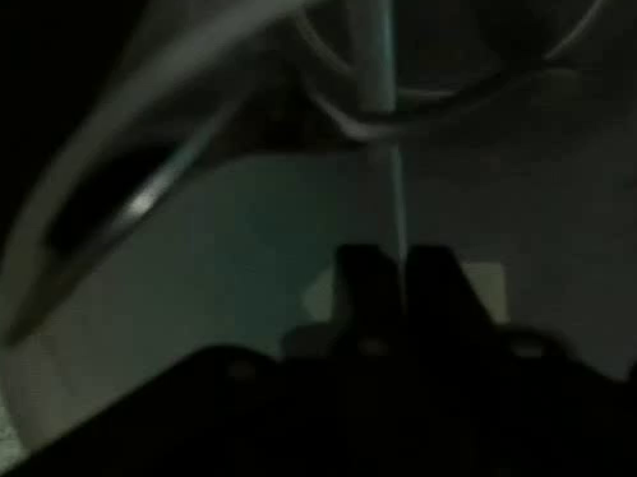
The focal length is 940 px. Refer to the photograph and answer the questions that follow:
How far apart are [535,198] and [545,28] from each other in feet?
0.125

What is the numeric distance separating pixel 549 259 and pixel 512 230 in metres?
0.011

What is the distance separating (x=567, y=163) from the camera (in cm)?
21.3

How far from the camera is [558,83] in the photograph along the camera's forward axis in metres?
0.217

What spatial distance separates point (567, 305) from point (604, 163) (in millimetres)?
33

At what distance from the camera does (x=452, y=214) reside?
0.706 feet

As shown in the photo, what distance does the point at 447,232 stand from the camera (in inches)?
8.38

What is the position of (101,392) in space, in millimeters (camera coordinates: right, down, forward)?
(-31, 22, 130)

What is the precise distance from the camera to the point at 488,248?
0.210 metres

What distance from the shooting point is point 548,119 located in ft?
0.715

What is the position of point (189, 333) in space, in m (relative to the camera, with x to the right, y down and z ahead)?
(-0.022, 0.016, 0.156)

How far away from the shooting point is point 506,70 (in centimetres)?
22.0

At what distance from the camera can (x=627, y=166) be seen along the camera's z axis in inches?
8.05
